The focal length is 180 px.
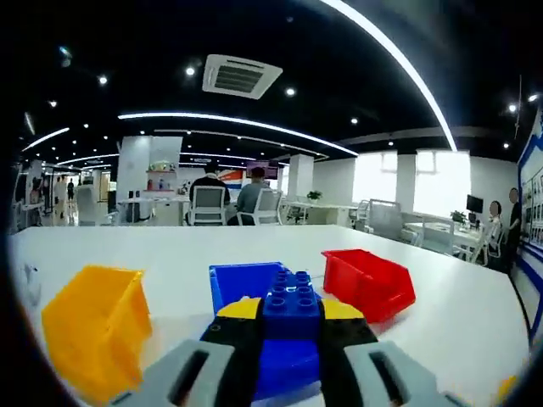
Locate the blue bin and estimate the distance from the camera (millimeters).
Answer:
(246,284), 239 millimeters

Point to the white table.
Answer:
[458, 314]

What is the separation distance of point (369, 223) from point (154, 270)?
2067 mm

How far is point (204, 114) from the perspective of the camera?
9.985 ft

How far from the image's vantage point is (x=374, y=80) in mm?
1841

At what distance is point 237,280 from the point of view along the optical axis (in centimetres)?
23.5

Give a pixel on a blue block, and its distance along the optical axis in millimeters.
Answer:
(291,303), 96 millimeters

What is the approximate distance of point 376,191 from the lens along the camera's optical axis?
452.0 centimetres

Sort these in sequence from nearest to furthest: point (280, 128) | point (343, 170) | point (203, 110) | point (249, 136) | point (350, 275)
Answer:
1. point (350, 275)
2. point (203, 110)
3. point (280, 128)
4. point (249, 136)
5. point (343, 170)

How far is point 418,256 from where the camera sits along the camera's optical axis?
569mm

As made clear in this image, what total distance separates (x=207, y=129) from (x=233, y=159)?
4.634ft

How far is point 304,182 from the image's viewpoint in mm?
5787

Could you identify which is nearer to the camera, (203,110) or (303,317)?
(303,317)

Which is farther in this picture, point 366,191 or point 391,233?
point 366,191

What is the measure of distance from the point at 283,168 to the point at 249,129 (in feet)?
6.496

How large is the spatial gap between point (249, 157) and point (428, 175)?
5.209m

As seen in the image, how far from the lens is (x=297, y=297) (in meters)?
0.105

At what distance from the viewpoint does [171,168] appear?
121.84 inches

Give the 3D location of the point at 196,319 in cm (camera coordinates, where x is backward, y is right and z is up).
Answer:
(-21.0, -12.7, -14.7)

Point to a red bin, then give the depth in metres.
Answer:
(369, 282), 0.230 metres

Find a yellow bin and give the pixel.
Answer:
[97,326]

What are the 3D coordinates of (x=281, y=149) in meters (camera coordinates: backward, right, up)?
(-5.647, -0.080, 2.281)
